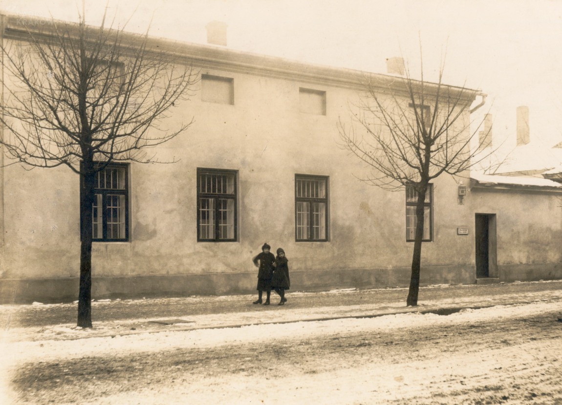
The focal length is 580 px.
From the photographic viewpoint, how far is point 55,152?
13055mm

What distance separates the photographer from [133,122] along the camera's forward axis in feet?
32.3

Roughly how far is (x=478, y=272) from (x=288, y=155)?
9055mm

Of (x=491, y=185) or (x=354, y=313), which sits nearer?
(x=354, y=313)

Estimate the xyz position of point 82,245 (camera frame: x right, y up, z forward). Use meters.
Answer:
(-3.28, -0.71, 9.53)

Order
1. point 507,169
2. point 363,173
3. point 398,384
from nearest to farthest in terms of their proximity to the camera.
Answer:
point 398,384, point 363,173, point 507,169

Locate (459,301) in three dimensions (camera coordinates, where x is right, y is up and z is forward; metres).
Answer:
(4.28, -2.37, 13.87)

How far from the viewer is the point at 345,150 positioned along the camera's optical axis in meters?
17.3

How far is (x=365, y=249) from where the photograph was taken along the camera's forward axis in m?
17.5

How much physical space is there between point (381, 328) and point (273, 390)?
14.0 ft

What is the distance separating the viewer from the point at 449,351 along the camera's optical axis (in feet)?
25.7

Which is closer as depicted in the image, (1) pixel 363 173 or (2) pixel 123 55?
(2) pixel 123 55

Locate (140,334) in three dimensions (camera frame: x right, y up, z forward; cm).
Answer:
(-216, -204, 886)

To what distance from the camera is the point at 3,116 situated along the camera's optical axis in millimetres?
12383

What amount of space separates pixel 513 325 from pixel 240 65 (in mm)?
9425

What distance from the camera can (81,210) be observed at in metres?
9.68

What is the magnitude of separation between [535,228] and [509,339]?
1395 centimetres

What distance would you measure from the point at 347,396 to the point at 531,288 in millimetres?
13849

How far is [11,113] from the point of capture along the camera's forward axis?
12336 millimetres

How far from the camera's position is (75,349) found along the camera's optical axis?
7.82m

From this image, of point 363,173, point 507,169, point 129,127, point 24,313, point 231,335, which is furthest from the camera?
point 507,169

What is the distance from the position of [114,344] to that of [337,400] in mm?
3918

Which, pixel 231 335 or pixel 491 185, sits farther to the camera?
pixel 491 185
